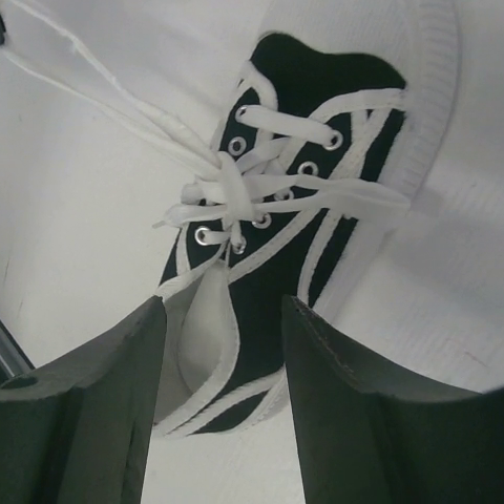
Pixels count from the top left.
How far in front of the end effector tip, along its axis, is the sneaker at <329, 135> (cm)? 6.3
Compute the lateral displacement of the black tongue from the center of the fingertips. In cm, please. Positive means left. -3.5
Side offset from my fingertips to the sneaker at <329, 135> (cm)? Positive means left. -4.3
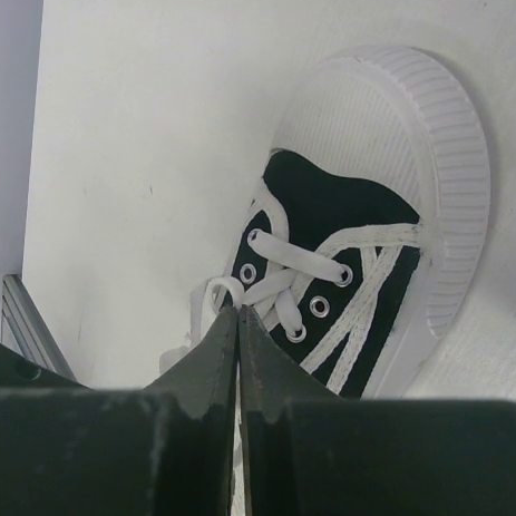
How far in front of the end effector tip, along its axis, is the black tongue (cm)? 4.7
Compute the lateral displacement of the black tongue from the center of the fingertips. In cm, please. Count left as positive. -3.3
